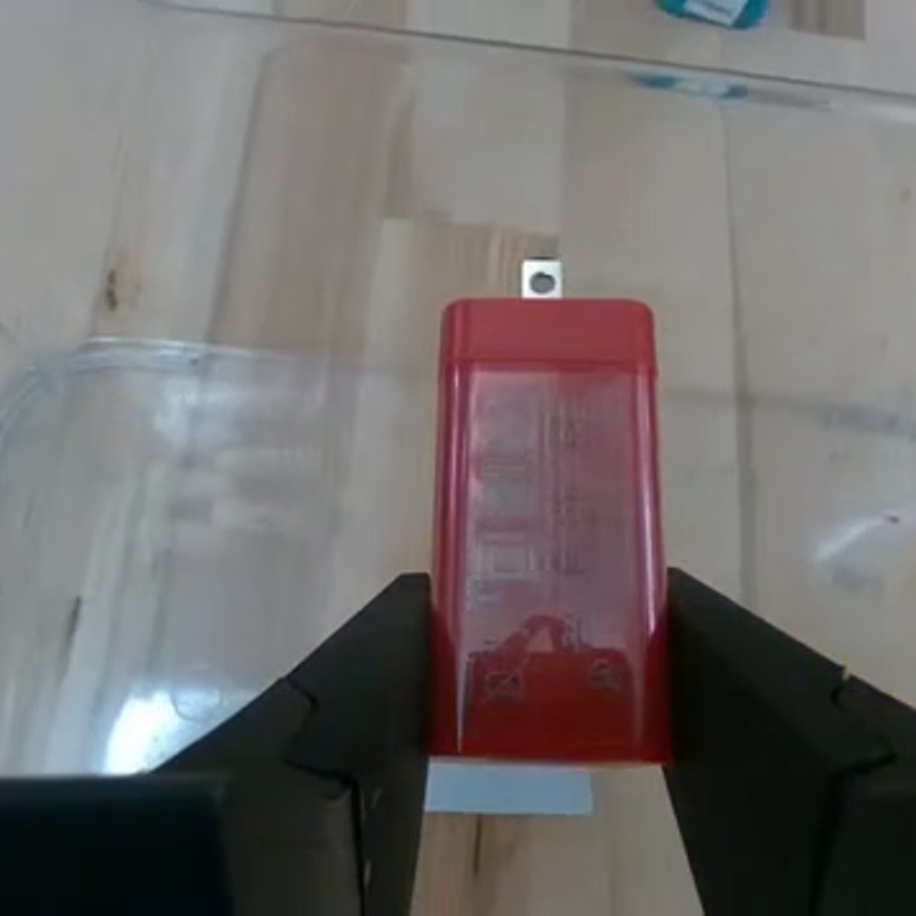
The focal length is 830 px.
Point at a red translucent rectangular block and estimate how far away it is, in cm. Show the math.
Location: (550, 576)
Edge pixels: (549, 301), (549, 759)
Size in the image = 759 - 301 = 458 px
Physical size ≈ 5.7 cm
Depth = focal length × physical size / size in the image = 830 × 5.7 / 458 = 10.3 cm
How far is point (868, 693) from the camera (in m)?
0.07
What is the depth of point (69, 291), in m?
0.19
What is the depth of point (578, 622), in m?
0.09
